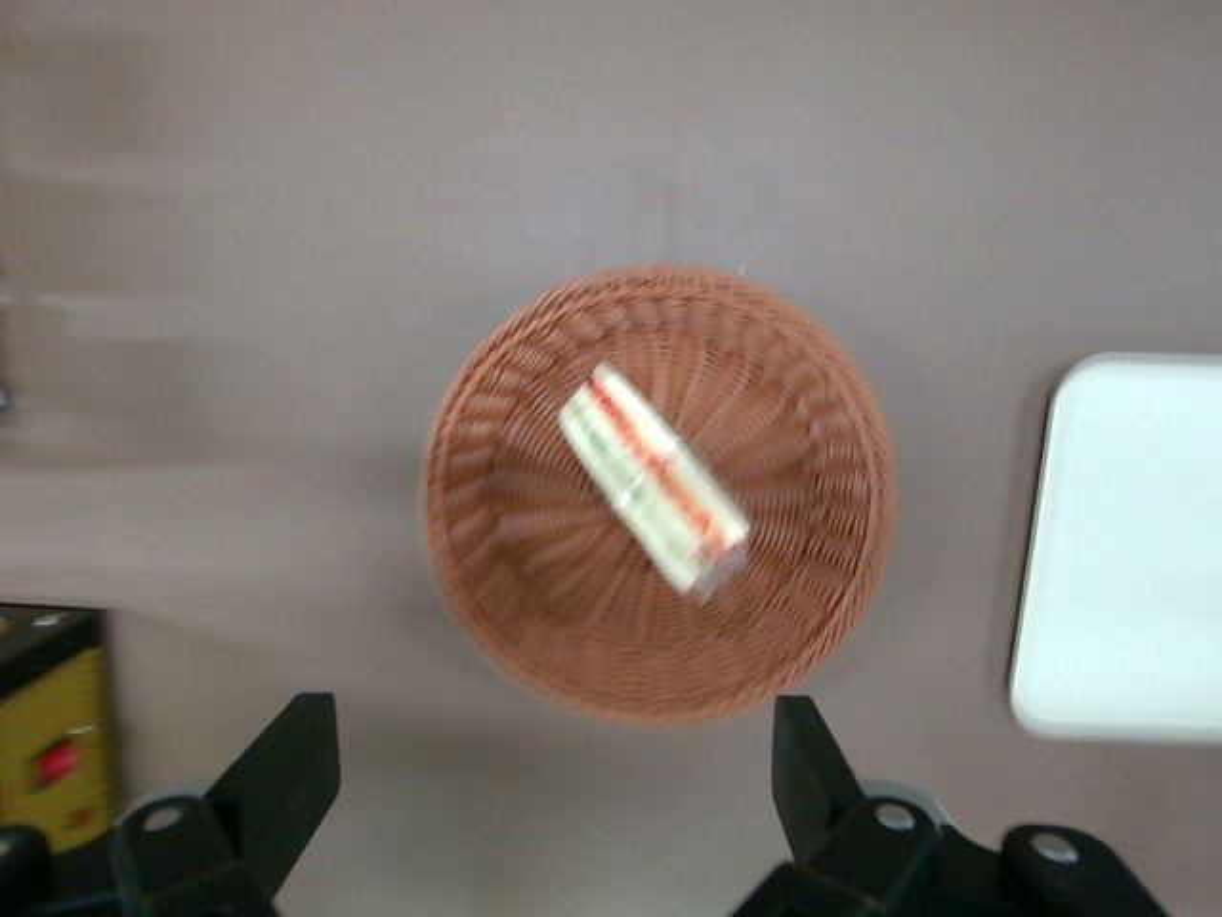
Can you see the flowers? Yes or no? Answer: No.
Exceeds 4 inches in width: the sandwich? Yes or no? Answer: No.
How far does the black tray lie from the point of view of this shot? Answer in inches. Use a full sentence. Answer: I can't find the black tray in this picture.
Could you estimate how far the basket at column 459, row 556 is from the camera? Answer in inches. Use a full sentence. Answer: The photo places the basket at column 459, row 556 at a depth of 18.7 inches.
